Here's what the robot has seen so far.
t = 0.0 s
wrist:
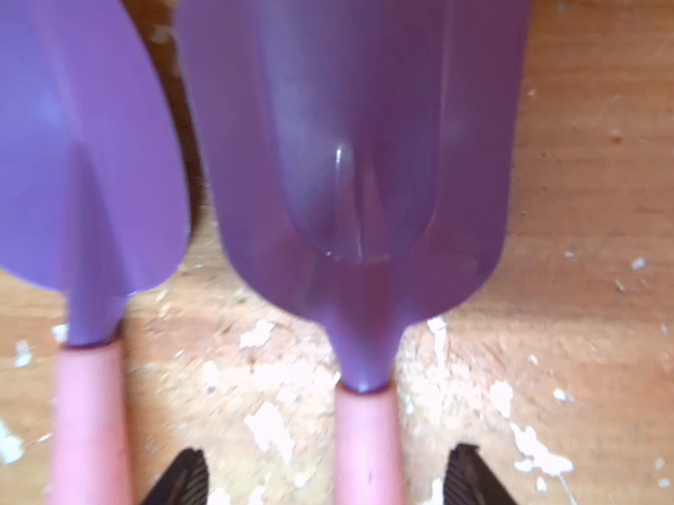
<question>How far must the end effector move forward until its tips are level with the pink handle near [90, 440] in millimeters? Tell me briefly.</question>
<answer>About 26 millimeters along the axis.</answer>
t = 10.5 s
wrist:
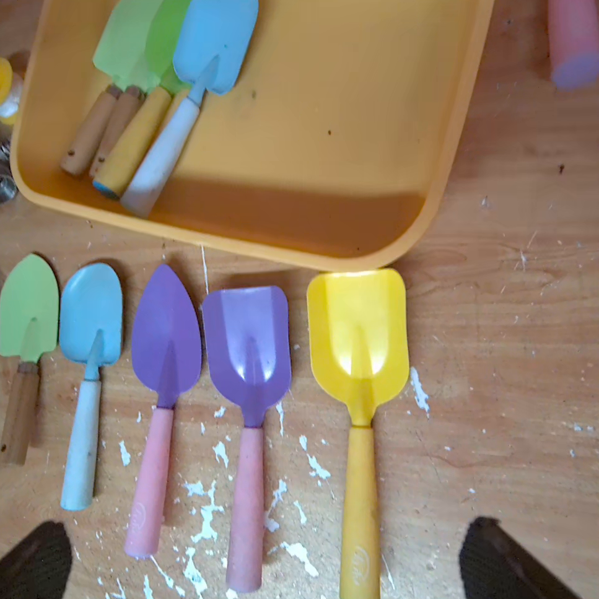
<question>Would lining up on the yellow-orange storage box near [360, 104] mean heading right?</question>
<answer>yes</answer>
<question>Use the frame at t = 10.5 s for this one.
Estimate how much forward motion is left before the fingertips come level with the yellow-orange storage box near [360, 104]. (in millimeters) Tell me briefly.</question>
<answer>Around 292 millimeters forward.</answer>
